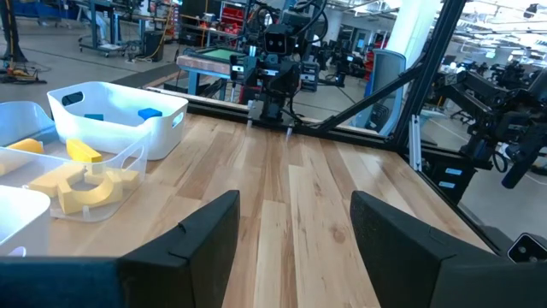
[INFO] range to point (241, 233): 350 mm
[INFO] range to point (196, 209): 377 mm
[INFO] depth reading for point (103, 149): 457 mm
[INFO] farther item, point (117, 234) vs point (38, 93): point (38, 93)
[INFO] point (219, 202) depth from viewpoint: 92 mm
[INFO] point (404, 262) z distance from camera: 72 mm
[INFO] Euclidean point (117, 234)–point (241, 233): 141 mm
